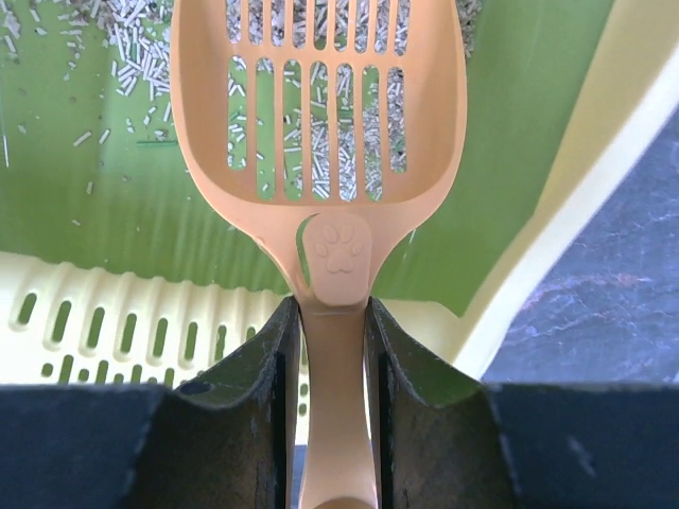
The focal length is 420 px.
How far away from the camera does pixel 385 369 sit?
88 mm

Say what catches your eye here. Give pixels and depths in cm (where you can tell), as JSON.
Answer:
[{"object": "litter box", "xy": [573, 159]}, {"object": "scoop", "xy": [318, 117], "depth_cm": 20.5}]

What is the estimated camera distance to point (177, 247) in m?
0.238

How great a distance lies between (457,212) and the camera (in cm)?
22.9

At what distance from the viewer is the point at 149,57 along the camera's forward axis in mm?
201

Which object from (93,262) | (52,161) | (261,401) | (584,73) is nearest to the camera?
(261,401)

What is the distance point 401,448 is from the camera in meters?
0.069

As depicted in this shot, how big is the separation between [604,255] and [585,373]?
4.21 inches

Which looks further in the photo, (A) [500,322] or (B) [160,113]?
(B) [160,113]

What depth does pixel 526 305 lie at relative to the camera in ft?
0.998

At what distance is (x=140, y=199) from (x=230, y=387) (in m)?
0.184

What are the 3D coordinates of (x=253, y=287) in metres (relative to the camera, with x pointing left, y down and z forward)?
(0.052, 0.020, 0.255)

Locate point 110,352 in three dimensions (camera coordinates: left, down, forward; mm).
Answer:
(90, 39, 163)

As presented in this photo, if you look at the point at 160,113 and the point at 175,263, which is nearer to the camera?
the point at 160,113

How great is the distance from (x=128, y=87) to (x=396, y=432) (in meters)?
0.208

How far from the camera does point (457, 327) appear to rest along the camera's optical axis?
17.8cm

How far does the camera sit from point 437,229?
0.244 metres

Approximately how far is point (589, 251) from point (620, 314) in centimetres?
6.9
